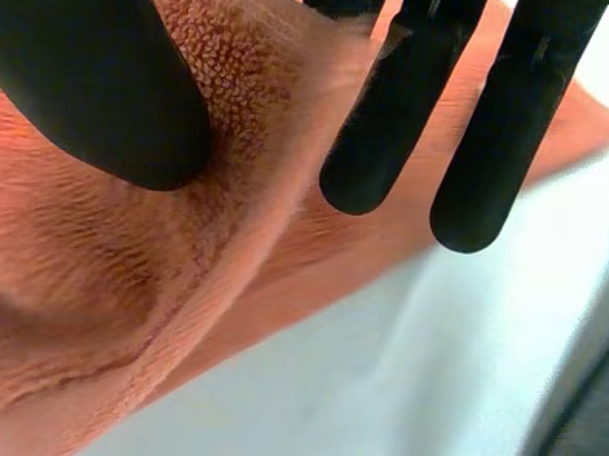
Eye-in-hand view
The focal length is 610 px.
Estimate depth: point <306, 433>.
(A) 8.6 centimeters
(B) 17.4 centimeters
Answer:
(B)
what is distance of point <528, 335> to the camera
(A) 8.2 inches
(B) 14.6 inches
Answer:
(A)
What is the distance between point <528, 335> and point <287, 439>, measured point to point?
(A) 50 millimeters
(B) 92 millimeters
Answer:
(B)
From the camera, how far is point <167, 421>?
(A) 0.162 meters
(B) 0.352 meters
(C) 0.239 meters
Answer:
(A)
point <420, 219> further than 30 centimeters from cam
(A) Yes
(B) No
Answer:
(B)
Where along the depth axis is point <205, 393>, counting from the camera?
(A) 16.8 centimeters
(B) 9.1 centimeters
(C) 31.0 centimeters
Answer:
(A)
